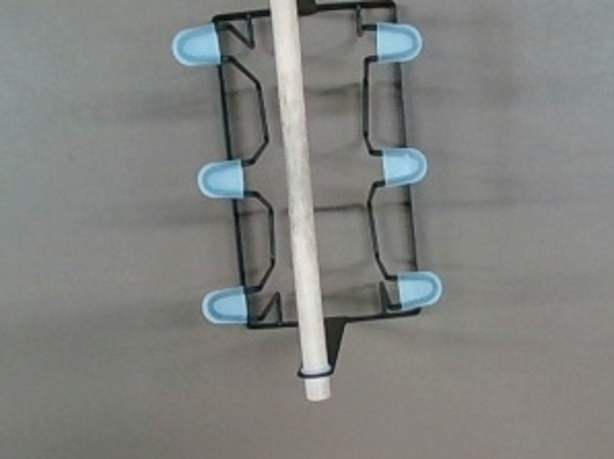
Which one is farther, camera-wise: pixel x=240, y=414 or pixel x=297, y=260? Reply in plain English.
I think pixel x=240, y=414.

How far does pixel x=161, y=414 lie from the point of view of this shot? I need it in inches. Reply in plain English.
That's 24.4 inches.

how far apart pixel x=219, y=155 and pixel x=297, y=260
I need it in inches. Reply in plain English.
Straight line: 7.6 inches.

